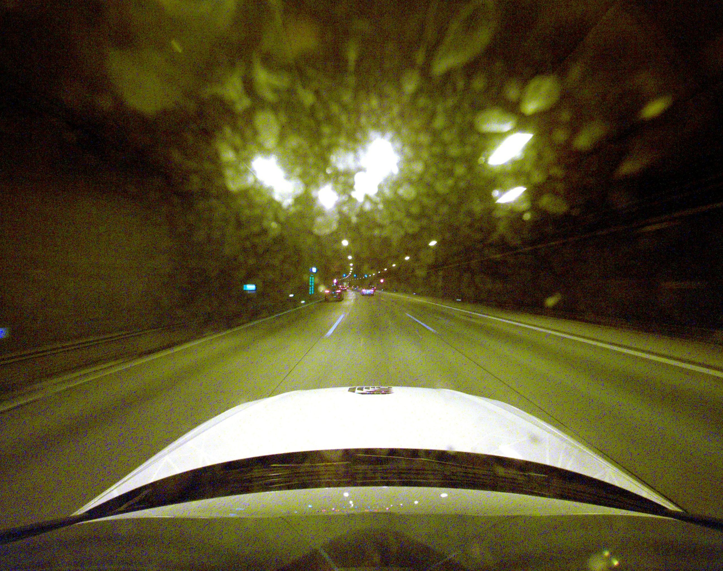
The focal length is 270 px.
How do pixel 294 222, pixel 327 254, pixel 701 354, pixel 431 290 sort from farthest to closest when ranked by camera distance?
pixel 431 290 > pixel 327 254 > pixel 294 222 > pixel 701 354

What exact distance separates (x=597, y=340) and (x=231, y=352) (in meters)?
9.39

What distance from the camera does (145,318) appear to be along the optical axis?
7.88 metres

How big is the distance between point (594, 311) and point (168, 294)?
53.4 feet

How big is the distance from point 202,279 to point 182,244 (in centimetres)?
164

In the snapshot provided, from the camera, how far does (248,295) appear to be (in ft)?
48.7

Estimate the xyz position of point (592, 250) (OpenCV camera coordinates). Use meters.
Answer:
(9.68, -1.42, 11.61)

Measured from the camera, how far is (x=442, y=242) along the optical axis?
20.7 m

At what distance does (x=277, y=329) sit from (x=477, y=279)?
1856 cm

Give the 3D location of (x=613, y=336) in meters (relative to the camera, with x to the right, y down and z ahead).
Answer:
(7.03, 1.48, 7.69)

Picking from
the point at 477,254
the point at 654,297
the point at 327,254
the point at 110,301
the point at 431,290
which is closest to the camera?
the point at 110,301

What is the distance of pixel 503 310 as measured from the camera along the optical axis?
16.3 metres

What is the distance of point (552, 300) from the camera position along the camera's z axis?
13.9m

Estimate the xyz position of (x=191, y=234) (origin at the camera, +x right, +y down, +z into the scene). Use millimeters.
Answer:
(-6404, -1776, 9904)

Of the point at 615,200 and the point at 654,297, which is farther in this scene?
the point at 615,200

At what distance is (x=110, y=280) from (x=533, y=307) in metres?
18.3

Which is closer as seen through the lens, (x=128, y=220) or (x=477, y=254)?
(x=128, y=220)

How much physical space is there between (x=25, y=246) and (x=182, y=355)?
339cm

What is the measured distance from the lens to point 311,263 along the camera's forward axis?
110 ft

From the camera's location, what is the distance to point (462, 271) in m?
26.8

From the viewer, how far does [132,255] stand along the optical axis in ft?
24.3

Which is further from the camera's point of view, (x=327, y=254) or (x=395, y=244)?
(x=327, y=254)

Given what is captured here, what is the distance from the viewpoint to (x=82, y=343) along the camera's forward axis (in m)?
6.17
